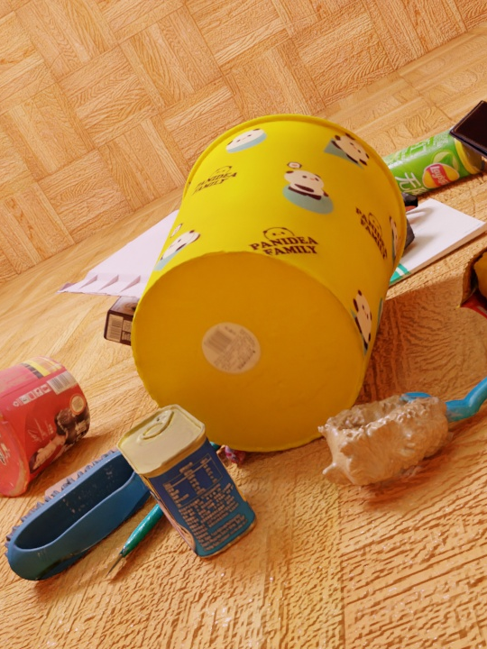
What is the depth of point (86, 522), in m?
0.658
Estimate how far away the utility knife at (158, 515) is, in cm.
67.7
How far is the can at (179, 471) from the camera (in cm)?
61.1
